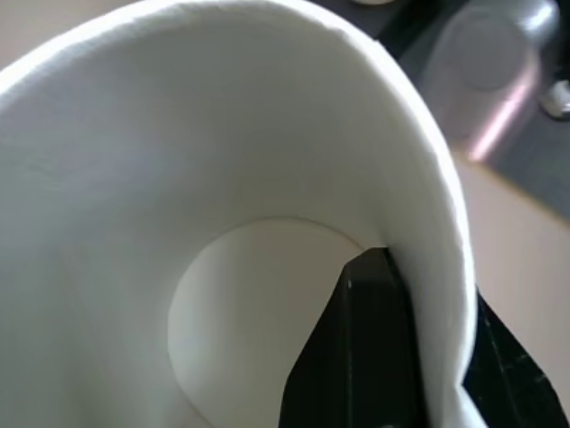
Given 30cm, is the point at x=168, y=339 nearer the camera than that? yes
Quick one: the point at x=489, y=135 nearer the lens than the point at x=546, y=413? no
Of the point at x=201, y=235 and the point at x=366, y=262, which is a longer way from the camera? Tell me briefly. The point at x=201, y=235, it's more distant.
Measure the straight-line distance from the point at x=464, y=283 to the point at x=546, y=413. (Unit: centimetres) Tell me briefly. Best guess: 1.7cm.
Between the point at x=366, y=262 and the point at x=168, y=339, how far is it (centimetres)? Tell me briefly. They're about 6.0cm apart.
